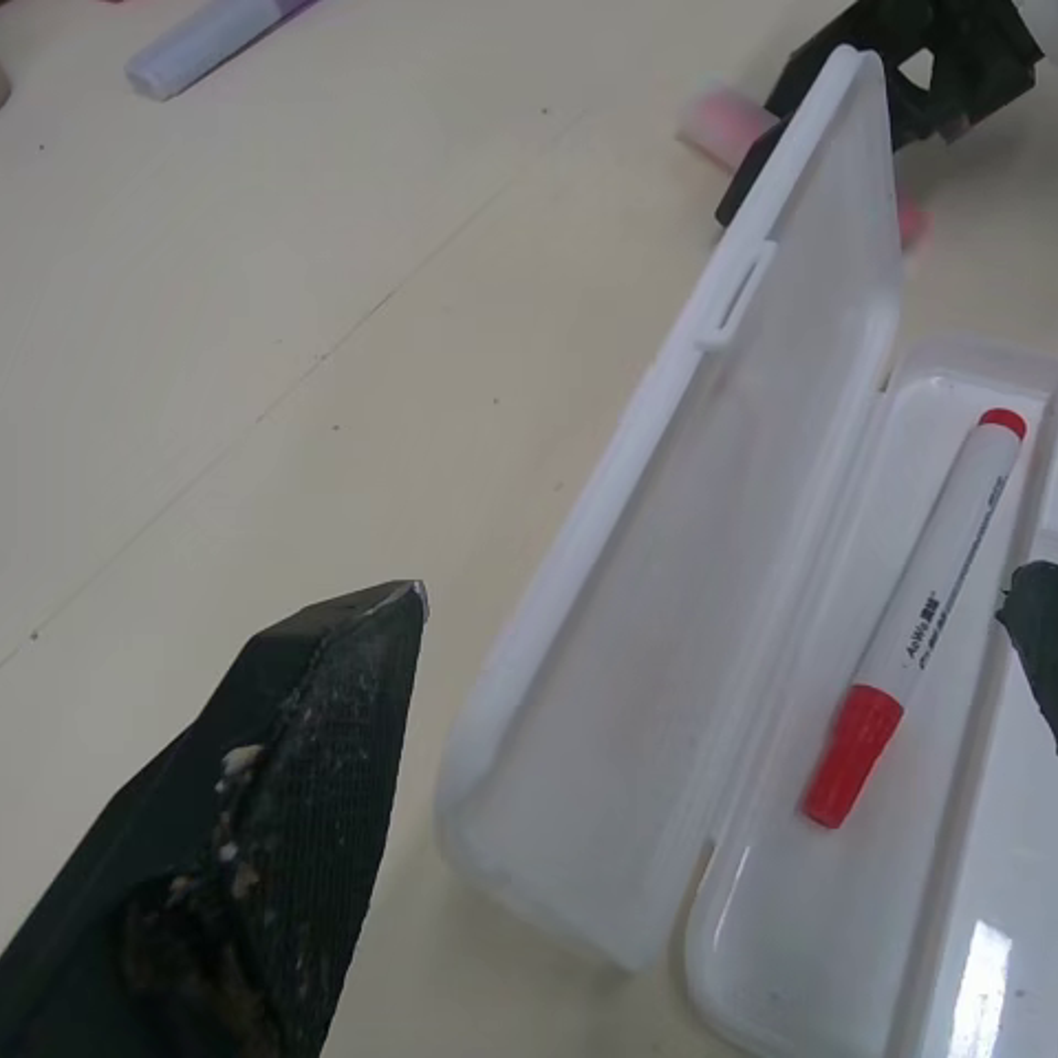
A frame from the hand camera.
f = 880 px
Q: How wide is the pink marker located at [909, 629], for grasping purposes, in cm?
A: 1.4
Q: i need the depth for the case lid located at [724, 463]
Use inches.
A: 7.1
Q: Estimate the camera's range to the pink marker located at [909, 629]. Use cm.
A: 21.3
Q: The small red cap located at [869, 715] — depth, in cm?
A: 20.1
